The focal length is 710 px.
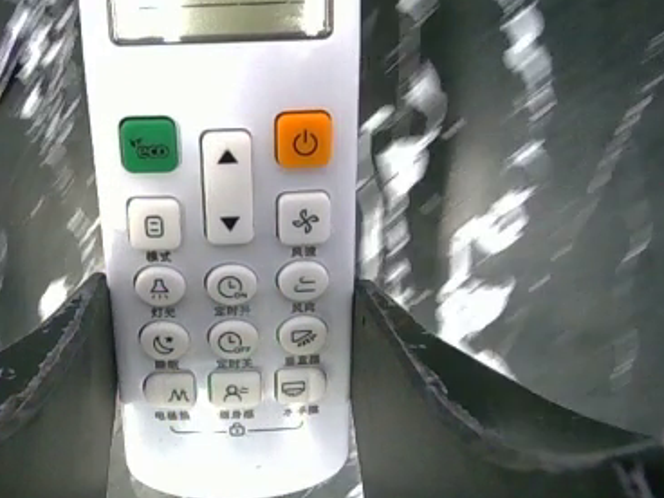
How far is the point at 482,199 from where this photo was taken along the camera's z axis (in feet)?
0.89

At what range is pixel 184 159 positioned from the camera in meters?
0.12

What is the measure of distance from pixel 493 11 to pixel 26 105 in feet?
0.62

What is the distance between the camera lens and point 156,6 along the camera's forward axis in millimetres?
109

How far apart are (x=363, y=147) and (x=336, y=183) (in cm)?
15.2

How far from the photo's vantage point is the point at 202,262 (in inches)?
4.90

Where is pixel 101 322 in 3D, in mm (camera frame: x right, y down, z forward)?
(-40, 13, 119)

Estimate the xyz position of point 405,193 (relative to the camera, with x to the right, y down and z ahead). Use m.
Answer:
(0.027, -0.021, 0.274)

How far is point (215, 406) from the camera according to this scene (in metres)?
0.14

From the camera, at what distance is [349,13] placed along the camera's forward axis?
0.11 m

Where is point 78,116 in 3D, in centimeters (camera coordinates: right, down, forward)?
(-10.4, -5.4, 27.9)

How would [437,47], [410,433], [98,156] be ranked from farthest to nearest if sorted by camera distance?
[437,47] → [98,156] → [410,433]

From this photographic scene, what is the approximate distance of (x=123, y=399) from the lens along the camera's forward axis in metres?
0.13

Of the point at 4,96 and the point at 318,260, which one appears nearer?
the point at 318,260

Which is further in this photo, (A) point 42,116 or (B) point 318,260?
(A) point 42,116

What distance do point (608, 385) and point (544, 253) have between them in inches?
2.19

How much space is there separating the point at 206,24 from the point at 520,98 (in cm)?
17.8

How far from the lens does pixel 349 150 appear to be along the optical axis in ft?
0.40

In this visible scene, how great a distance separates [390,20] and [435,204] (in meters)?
0.07

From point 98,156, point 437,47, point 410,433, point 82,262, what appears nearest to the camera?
point 410,433

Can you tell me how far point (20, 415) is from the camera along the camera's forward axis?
0.08 metres

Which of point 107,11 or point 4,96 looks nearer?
point 107,11

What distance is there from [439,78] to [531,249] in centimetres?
7.2
